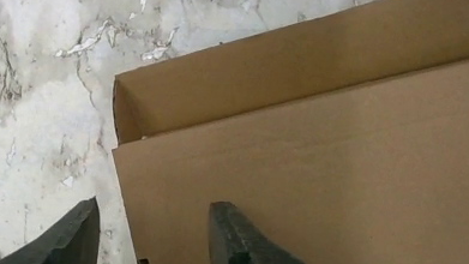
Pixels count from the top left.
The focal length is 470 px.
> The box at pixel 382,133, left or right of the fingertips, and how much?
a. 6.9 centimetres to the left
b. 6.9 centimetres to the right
b
